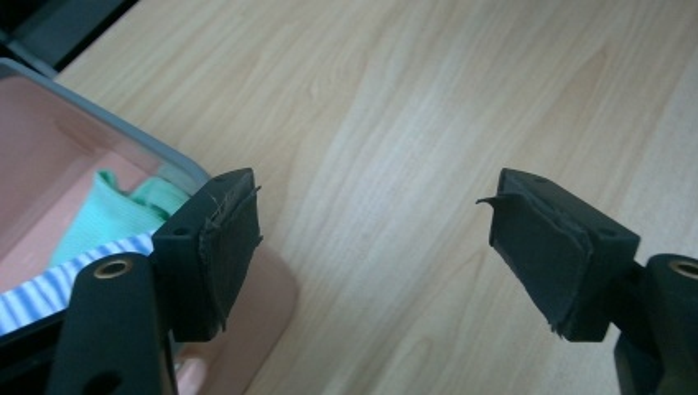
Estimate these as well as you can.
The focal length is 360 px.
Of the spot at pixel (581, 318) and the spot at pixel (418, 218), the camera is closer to the spot at pixel (581, 318).
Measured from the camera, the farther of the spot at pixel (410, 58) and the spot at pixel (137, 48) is the spot at pixel (137, 48).
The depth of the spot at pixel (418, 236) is 0.19 meters.
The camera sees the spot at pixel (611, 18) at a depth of 0.22 meters.
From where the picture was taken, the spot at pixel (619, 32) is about 0.21 meters away.
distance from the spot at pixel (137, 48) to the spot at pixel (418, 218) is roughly 0.36 meters
